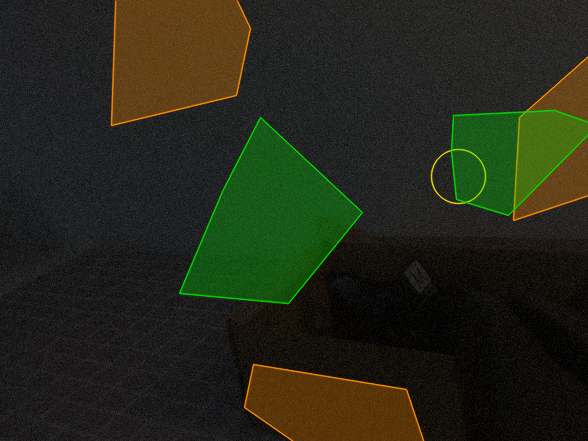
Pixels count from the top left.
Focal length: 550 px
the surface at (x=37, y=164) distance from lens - 114.5 centimetres
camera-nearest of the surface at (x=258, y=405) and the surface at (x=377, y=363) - The surface at (x=377, y=363)
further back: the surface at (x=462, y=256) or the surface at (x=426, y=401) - The surface at (x=462, y=256)
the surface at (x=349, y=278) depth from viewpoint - 63.2 centimetres
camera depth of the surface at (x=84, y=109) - 103.2 centimetres
